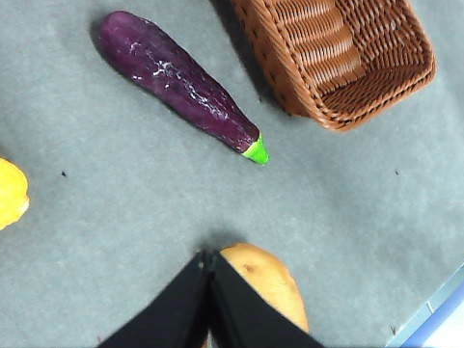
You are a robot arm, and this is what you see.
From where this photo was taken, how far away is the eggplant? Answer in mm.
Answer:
Around 311 millimeters.
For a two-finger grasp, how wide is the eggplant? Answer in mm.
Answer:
Around 37 millimeters.
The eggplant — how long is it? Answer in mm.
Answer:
Around 162 millimeters.
